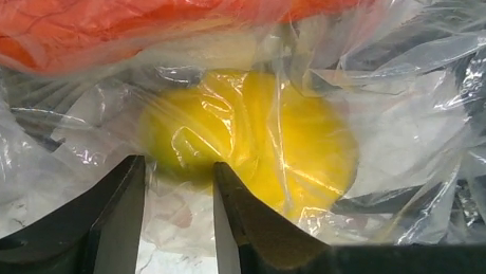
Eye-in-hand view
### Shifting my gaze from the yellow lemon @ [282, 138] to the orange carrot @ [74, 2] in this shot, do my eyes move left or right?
Left.

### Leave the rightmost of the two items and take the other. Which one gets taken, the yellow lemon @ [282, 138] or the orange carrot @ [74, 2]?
The orange carrot.

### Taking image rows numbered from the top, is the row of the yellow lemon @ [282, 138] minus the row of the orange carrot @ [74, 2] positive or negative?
Positive.

